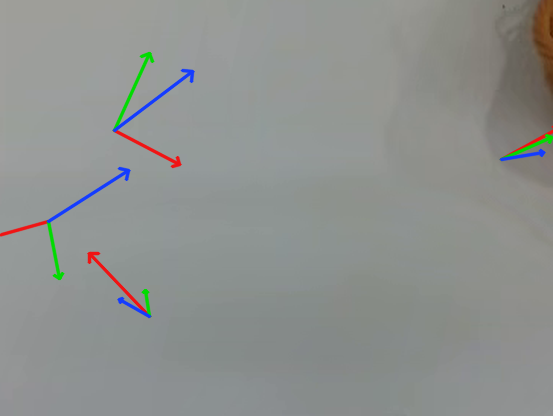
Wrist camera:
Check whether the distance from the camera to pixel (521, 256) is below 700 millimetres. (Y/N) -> Y
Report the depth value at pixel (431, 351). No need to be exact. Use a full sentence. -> Along the camera's viewing axis, pixel (431, 351) is 496 millimetres out.
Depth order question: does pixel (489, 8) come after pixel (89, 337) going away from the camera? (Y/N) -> Y
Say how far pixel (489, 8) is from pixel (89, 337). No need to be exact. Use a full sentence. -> Taking depth into account, pixel (489, 8) and pixel (89, 337) are 330 millimetres apart.
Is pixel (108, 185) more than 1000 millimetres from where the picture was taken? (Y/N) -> N
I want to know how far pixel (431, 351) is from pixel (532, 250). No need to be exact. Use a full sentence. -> The segment joining pixel (431, 351) and pixel (532, 250) has a length of 85 millimetres.
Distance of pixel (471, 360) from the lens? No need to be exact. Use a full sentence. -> Relative to the camera, pixel (471, 360) sits at a depth of 493 millimetres.
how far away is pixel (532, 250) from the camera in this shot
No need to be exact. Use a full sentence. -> The depth of pixel (532, 250) is 524 millimetres.
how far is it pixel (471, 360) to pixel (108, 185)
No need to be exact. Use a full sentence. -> Pixel (471, 360) and pixel (108, 185) are 236 millimetres apart.
